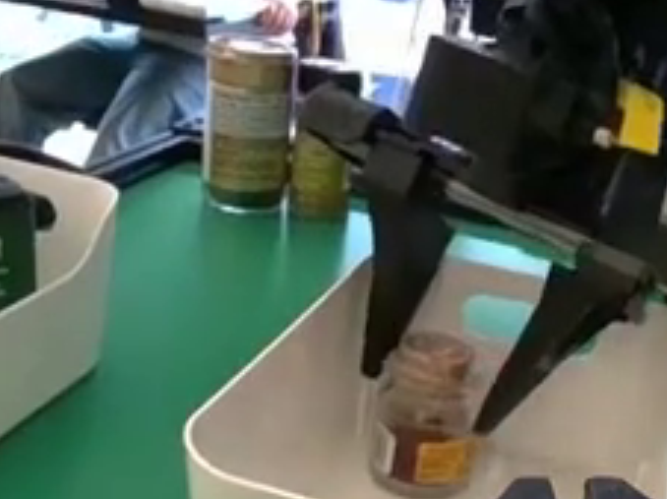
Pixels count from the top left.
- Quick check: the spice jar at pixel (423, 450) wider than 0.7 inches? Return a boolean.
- true
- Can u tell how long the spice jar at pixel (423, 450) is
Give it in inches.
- 2.6 inches
